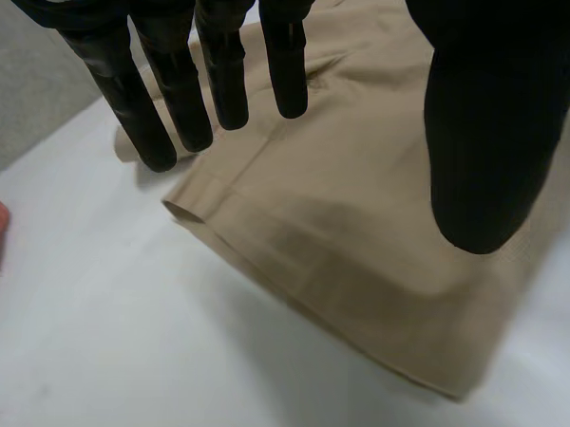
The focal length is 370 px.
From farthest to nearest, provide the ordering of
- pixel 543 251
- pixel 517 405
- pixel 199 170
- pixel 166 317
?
pixel 199 170, pixel 166 317, pixel 543 251, pixel 517 405

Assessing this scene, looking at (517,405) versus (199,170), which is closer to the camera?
(517,405)

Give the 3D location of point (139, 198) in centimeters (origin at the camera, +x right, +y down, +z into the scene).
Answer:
(-14.2, -1.4, 36.5)

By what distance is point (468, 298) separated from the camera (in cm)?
17.1

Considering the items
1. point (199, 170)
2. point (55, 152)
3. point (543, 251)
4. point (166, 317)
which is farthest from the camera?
point (55, 152)

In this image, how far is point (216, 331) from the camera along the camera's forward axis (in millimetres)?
217

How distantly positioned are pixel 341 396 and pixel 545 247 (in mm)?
117

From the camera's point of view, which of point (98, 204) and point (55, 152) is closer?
point (98, 204)

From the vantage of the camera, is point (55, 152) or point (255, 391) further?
point (55, 152)

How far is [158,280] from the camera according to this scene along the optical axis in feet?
0.887

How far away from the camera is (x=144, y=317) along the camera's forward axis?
0.250 metres

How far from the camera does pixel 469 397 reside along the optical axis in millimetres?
147

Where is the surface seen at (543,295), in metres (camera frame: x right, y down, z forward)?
(0.112, 0.036, 0.159)

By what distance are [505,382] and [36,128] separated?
80.4cm

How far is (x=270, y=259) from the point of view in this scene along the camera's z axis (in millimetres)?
235

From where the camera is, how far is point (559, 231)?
17.2 cm

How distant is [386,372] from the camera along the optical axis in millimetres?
167

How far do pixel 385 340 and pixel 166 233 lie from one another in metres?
0.198

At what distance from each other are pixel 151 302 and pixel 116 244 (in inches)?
3.78

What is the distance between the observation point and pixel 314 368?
18.0cm

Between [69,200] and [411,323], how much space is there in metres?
0.411

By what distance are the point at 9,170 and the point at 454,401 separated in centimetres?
77.1

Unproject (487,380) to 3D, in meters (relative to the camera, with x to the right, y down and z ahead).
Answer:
(0.082, 0.068, 0.148)
